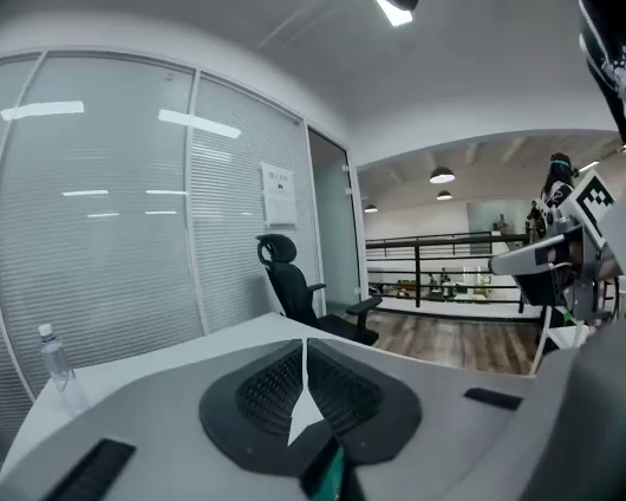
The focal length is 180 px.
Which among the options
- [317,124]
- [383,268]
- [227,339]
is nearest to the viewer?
[227,339]

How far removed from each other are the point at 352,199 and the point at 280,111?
1.420 meters

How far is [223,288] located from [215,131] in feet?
3.325

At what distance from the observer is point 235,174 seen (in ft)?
3.493

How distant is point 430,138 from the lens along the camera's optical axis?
183.6cm

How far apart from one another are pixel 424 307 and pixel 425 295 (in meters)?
0.244

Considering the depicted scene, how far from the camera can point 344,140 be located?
228.5 cm

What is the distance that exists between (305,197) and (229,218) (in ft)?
2.526

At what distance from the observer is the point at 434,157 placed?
2.909 metres

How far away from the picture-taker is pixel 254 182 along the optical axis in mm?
1178

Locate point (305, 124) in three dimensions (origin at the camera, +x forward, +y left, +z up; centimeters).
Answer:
(162.3, 6.7, 130.1)

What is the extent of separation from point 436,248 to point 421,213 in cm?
263.4

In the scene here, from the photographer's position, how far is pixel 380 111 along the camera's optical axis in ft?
7.140

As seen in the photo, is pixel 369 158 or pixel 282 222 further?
pixel 369 158

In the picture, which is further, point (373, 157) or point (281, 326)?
point (373, 157)

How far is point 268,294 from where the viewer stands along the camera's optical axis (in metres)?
1.227

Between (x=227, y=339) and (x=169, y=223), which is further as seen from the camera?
(x=169, y=223)

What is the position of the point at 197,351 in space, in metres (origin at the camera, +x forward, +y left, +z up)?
(0.510, 0.407, -0.361)

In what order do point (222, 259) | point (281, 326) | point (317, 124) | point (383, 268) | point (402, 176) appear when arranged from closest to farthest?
point (281, 326) < point (222, 259) < point (317, 124) < point (383, 268) < point (402, 176)

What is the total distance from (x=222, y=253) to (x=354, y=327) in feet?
3.223

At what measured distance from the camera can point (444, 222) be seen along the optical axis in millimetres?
4097

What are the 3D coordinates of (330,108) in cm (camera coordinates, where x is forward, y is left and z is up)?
(204.9, -25.1, 192.9)

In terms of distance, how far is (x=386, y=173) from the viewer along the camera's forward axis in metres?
3.629
